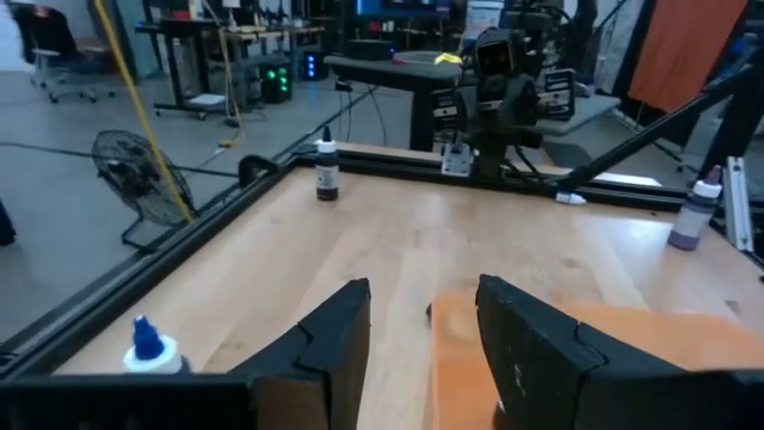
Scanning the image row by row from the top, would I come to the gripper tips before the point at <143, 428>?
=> yes
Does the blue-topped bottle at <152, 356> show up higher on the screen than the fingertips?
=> no
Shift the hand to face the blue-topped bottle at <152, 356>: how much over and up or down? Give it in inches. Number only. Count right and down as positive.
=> (-5.5, 3.5)
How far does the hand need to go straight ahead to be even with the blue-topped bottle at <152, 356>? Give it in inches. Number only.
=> 3.0
